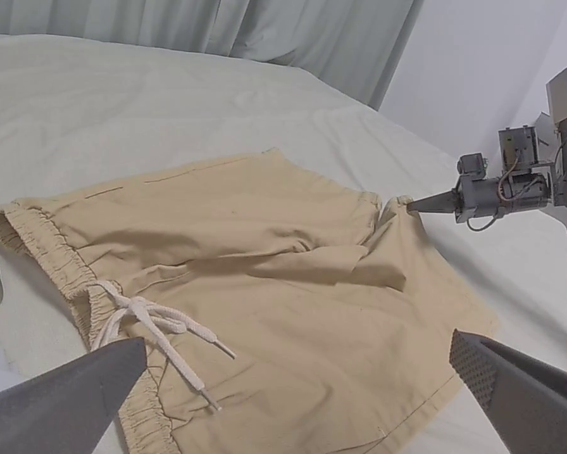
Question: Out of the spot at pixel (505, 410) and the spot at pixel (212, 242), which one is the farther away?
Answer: the spot at pixel (212, 242)

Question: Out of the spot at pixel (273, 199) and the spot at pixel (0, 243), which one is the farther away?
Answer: the spot at pixel (273, 199)

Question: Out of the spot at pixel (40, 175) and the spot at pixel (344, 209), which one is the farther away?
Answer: the spot at pixel (344, 209)

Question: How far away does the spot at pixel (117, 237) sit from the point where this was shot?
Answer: ~9.9 inches

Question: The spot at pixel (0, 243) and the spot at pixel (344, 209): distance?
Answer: ~17.4 inches

